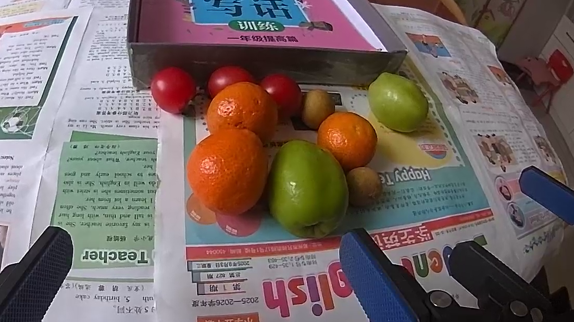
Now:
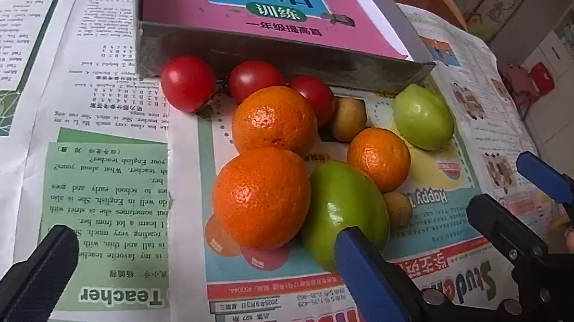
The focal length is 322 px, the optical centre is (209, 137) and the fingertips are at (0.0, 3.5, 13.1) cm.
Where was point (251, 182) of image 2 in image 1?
[211, 154]
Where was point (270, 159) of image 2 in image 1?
[228, 136]
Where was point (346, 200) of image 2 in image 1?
[298, 169]
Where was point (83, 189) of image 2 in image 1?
[89, 175]
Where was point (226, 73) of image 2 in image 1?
[206, 79]
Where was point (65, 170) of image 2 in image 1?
[76, 162]
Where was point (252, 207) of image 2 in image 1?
[213, 174]
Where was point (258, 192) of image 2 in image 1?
[216, 161]
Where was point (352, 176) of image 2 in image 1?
[307, 150]
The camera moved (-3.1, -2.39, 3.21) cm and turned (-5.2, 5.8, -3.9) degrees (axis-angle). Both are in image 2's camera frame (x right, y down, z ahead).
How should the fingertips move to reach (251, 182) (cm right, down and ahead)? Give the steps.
Same point in image 1: (211, 154)
Lens distortion: small
Corrected for the turn = (211, 154) rotated by (5.2, -5.8, 3.9) degrees = (178, 124)
Disparity in x = 178 - 251 = -73 px
Pixels from centre = 178 - 209 = -31 px
Depth = (focal length · move right - pixels from centre · move ahead) / disparity = (322 · (-3.1) - (-31) · 3.21) / (-73) = (-998.2 - (-99.51)) / (-73) = -898.69 / (-73) = 12.3 cm
Right of the camera = (x - centre x) · depth / focal length = (251 - 209) · 12.3 / 322 = 1.6 cm
Down from the camera = (y - centre y) · depth / focal length = (182 - 137) · 12.3 / 322 = 1.7 cm
Offset = (right, down, depth) - fingertips = (1.6, 1.7, 12.3) - (0.0, 3.5, 13.1) = (1.6, -1.8, -0.8) cm
Would the fingertips close on that exact spot? no
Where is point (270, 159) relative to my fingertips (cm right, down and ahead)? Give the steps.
Same point in image 1: (228, 136)
Lens distortion: small
Corrected for the turn = (228, 136) rotated by (5.2, -5.8, 3.9) degrees = (196, 107)
Disparity in x = 196 - 270 = -74 px
Pixels from centre = 196 - 209 = -13 px
Depth = (focal length · move right - pixels from centre · move ahead) / disparity = (322 · (-3.1) - (-13) · 3.21) / (-74) = (-998.2 - (-41.73)) / (-74) = -956.47 / (-74) = 12.9 cm
Right of the camera = (x - centre x) · depth / focal length = (270 - 209) · 12.9 / 322 = 2.4 cm
Down from the camera = (y - centre y) · depth / focal length = (159 - 137) · 12.9 / 322 = 0.9 cm
Offset = (right, down, depth) - fingertips = (2.4, 0.9, 12.9) - (0.0, 3.5, 13.1) = (2.4, -2.6, -0.2) cm
Would the fingertips close on that exact spot? no
